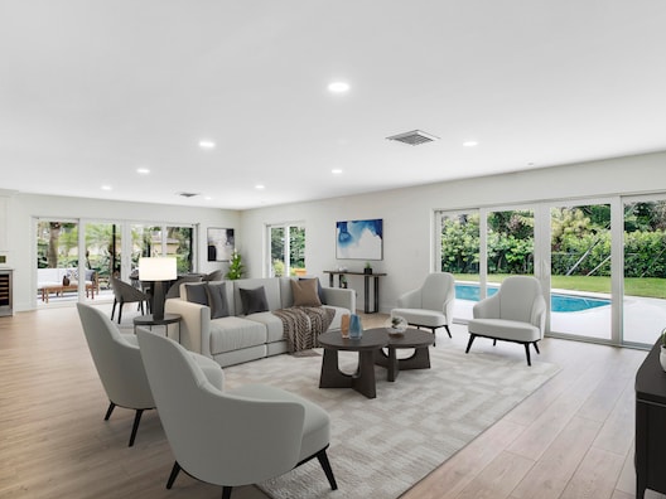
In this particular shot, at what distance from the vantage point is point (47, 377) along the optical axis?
13.4 ft

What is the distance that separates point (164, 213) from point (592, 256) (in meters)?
9.24

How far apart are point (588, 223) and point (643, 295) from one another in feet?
3.65

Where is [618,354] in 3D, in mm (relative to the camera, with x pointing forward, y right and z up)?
(4785, 3353, -1235)

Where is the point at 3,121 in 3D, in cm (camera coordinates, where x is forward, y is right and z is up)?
(391, -303, 117)

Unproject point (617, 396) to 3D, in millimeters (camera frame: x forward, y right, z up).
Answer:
(3452, 2411, -1245)

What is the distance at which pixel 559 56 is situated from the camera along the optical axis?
2.55 m

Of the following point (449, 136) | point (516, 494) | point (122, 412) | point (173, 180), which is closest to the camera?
point (516, 494)

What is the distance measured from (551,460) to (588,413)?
921 mm

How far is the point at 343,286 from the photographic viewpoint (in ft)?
28.9

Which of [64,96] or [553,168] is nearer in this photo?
[64,96]

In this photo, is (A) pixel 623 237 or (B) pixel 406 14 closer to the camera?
(B) pixel 406 14

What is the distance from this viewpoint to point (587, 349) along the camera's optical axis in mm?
5036

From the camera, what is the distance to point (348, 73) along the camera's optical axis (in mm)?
2837

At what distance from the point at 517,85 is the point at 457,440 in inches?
98.9

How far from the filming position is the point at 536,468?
235 centimetres

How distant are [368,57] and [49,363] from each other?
180 inches

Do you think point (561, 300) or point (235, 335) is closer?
point (235, 335)

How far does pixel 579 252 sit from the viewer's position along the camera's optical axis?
559 centimetres

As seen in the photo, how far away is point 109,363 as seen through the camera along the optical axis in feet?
9.11

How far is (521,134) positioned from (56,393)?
4959 millimetres

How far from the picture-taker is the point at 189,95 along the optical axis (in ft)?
10.7

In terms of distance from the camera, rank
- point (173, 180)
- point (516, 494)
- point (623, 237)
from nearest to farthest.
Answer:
point (516, 494)
point (623, 237)
point (173, 180)
